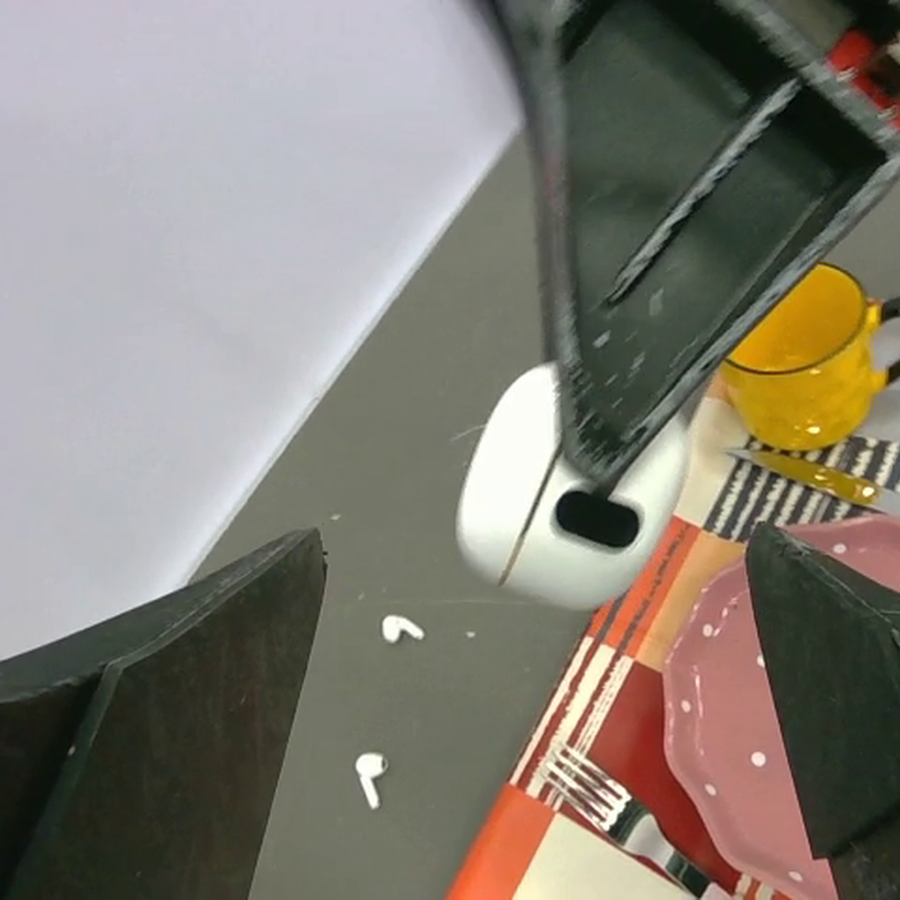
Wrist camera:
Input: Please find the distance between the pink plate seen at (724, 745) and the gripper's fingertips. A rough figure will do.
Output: 11 inches
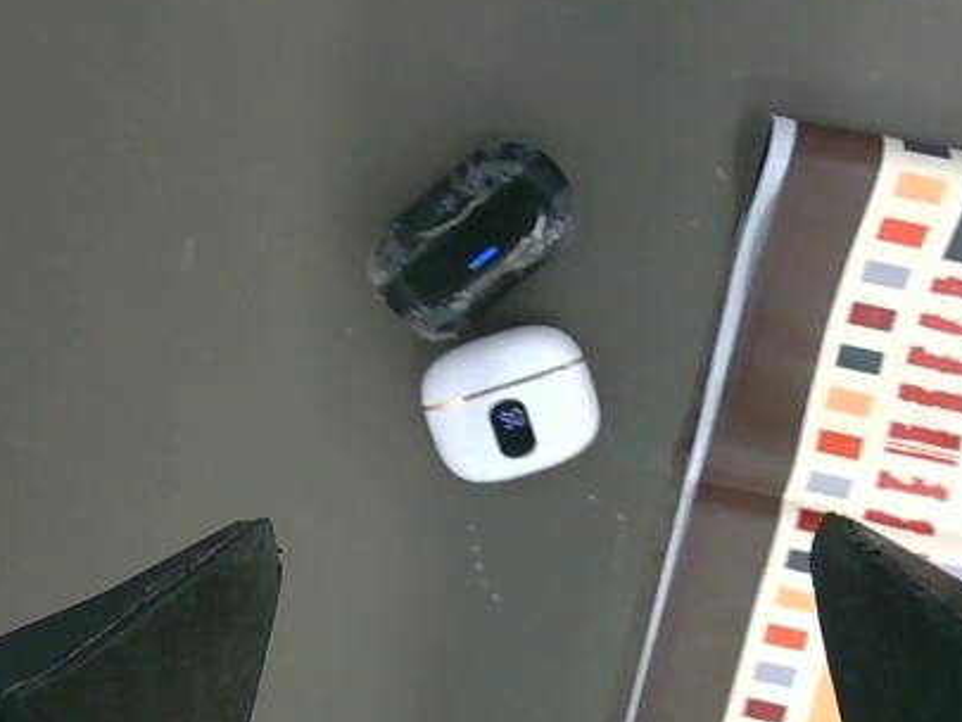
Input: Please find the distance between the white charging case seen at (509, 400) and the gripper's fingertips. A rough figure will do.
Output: 6 inches
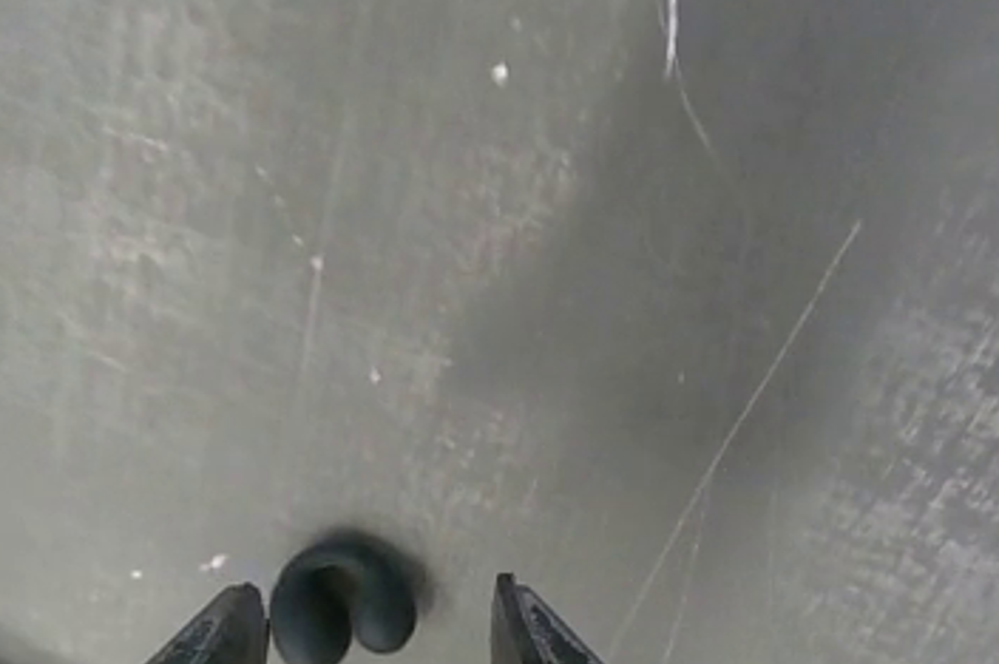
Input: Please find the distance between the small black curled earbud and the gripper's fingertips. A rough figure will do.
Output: 2 inches
